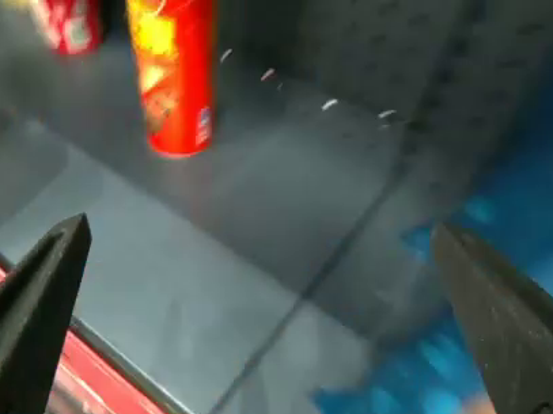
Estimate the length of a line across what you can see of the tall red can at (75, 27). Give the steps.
True span: about 6.7 cm
Edges: (38, 27), (101, 27)
Apparent span = 101 - 38 = 63 px
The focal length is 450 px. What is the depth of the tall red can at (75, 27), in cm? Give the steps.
Distance from the camera = focal length * true span / apparent span = 450 * 6.7 / 63 = 47.9 cm
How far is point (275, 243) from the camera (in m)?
0.38
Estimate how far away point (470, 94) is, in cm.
34.6
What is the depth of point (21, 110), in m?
0.46
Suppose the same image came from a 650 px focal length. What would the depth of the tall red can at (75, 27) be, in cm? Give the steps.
Distance from the camera = focal length * true span / apparent span = 650 * 6.7 / 63 = 69.1 cm
